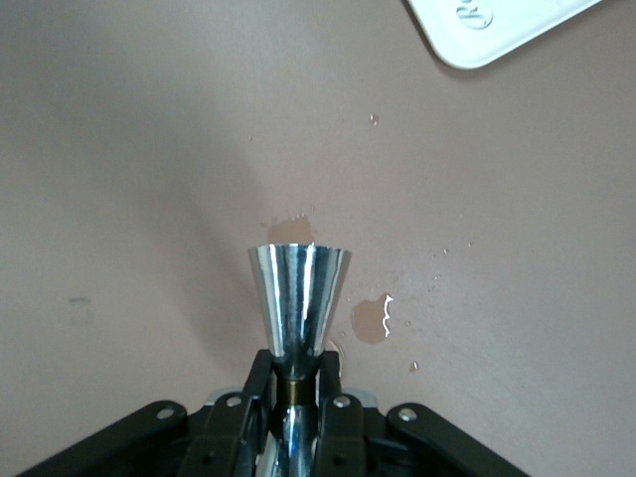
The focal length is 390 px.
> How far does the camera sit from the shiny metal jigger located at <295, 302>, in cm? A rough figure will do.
13 cm
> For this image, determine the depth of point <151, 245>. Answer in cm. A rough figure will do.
34 cm
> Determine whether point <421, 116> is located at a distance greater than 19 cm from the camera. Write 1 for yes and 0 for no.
1
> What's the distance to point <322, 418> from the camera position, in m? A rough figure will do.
0.11 m
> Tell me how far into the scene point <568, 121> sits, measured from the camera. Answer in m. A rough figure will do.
0.34 m
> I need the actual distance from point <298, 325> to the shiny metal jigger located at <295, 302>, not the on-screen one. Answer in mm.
8 mm
